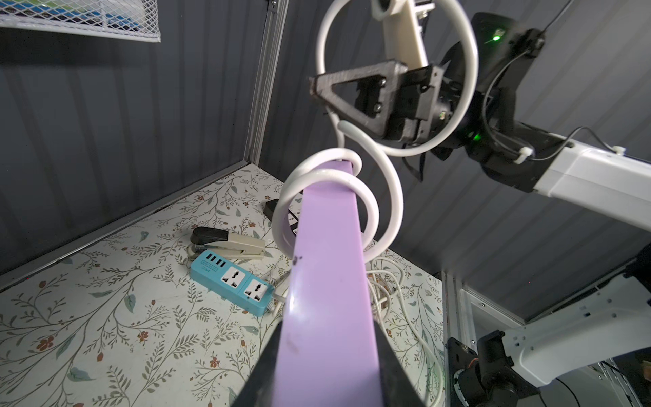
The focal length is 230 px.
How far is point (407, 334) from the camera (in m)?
0.510
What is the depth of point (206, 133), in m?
0.589
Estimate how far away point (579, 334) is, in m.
0.305
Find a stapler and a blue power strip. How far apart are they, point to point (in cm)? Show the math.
Stapler: pixel (234, 246), depth ≈ 47.6 cm
Blue power strip: pixel (215, 273), depth ≈ 42.5 cm
Gap across the image ≈ 4.0 cm
Depth gap = 47.6 - 42.5 = 5.1 cm
Distance = √(gap across the image² + depth gap²) = √(4.0² + 5.1²) = 6.5 cm
